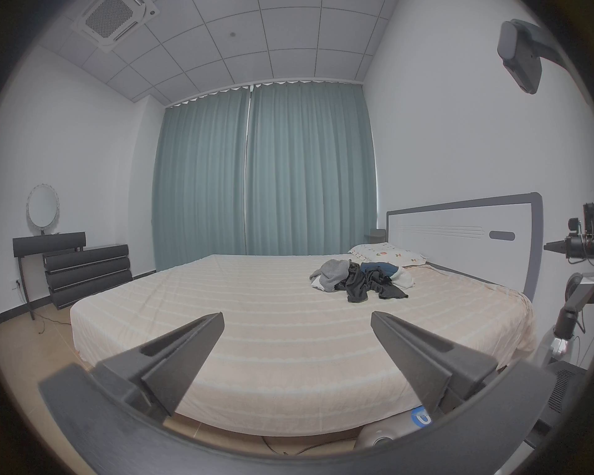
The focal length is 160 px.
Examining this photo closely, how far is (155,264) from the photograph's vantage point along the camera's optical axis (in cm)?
206.4

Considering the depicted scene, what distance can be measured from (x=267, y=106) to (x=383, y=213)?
2.11 metres

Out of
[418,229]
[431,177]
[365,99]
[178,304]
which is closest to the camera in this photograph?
[178,304]

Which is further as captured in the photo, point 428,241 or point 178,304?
point 428,241

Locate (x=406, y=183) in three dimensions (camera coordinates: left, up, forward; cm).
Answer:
(-102.5, 50.0, 128.7)

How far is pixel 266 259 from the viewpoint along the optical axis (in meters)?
1.51

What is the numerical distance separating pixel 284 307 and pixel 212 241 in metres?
1.78

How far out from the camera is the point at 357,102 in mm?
1819

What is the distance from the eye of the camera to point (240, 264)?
1.28 meters

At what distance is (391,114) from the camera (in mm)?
1309

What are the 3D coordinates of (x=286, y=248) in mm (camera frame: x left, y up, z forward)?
(130, -139, 1977)

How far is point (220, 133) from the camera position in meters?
1.88

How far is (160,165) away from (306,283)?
111.52 inches

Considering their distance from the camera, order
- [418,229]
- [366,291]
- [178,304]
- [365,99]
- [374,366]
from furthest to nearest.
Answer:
[365,99], [418,229], [366,291], [178,304], [374,366]

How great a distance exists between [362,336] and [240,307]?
1.462 ft

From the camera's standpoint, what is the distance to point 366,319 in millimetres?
476

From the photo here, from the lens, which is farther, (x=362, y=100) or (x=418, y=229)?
(x=362, y=100)

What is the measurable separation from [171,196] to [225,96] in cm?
174.8

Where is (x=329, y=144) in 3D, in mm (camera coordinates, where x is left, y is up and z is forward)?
(-426, 1203, 1879)

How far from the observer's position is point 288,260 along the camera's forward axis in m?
1.47

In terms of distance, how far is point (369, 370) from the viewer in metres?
0.27

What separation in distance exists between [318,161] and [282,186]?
54.7 cm

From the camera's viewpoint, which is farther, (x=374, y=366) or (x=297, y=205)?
(x=297, y=205)
